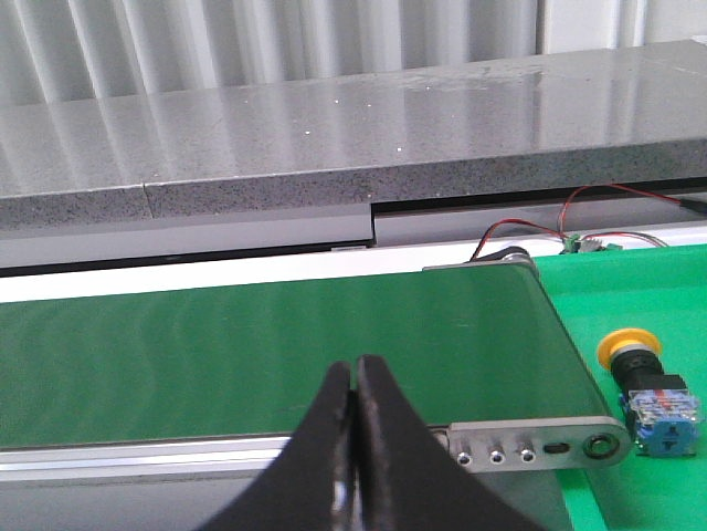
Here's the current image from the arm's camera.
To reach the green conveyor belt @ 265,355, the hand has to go left.
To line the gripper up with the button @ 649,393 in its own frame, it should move 17.0 centimetres right and 11.5 centimetres down.
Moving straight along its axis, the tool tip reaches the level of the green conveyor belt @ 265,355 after 18.0 centimetres.
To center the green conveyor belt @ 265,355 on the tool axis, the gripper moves 5.2 centimetres left and 9.7 centimetres down.
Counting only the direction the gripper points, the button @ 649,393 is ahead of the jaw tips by 16.5 centimetres.
